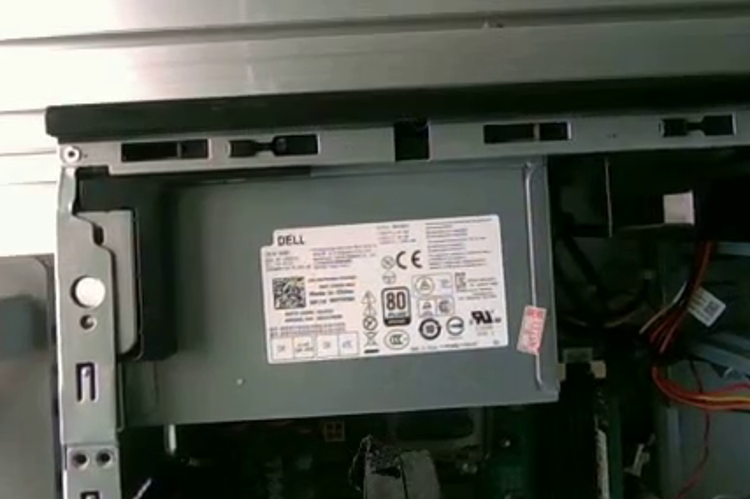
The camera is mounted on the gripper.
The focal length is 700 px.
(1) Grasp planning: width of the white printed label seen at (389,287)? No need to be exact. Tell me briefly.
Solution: Around 4 centimetres, I'd say.
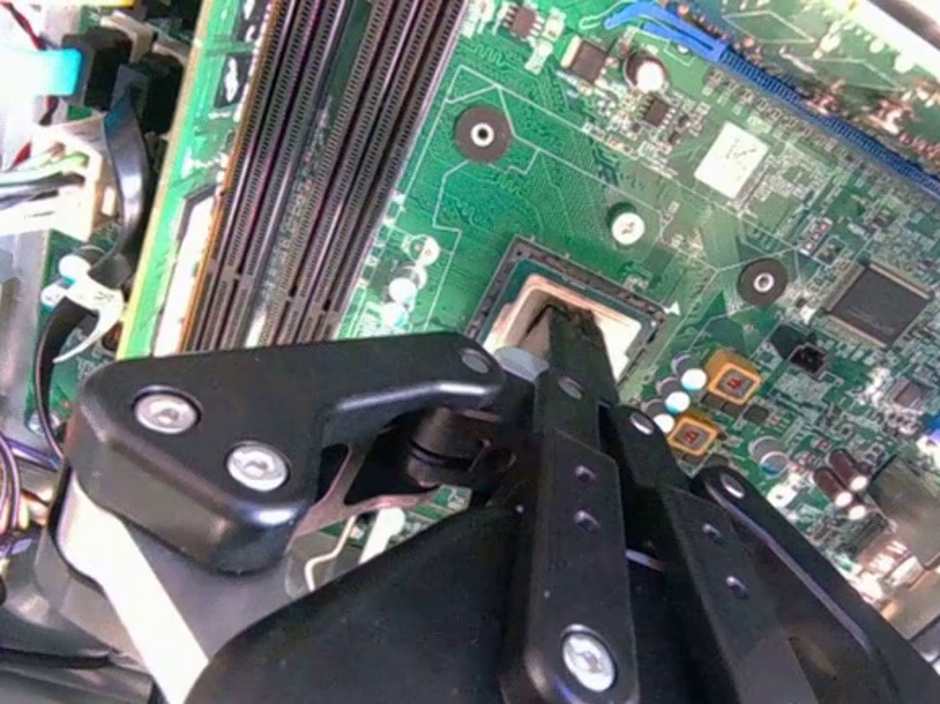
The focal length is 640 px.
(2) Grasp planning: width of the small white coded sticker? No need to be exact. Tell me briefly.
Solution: Around 1 centimetre, I'd say.
